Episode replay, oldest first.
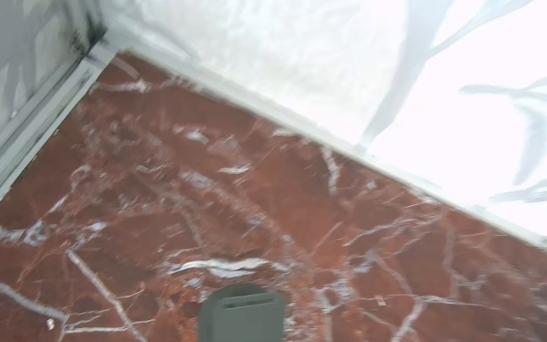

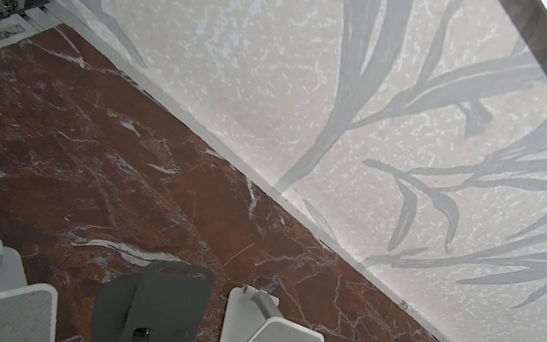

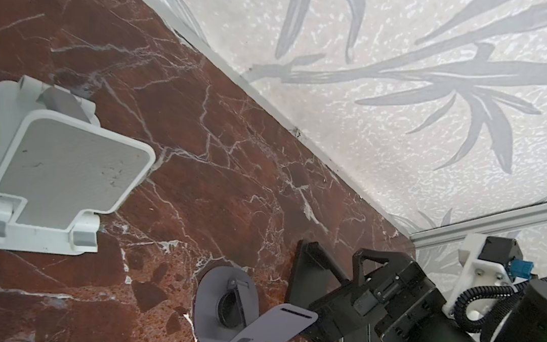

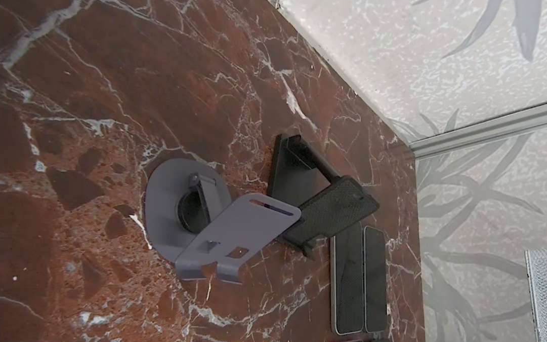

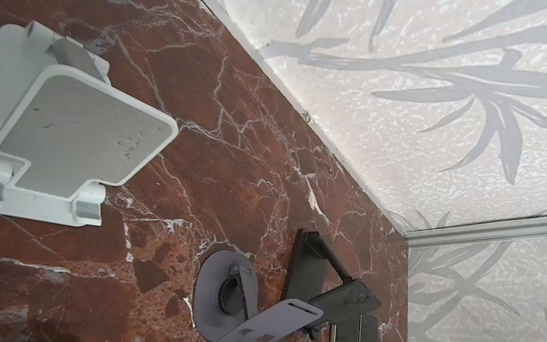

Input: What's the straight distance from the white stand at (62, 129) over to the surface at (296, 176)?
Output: 12.3 in
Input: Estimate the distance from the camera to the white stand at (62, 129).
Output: 7.4 in
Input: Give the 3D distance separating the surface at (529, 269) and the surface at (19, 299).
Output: 33.4 in
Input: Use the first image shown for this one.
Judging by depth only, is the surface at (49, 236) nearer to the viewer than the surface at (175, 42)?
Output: yes
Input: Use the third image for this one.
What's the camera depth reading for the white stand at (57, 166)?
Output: 8.2 in
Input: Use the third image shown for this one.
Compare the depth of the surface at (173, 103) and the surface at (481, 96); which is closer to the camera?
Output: the surface at (173, 103)
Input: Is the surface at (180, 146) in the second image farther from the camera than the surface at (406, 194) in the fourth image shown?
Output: no
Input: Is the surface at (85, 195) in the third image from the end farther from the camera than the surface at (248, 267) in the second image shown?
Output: no
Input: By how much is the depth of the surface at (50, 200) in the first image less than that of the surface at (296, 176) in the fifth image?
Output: 4.1 in
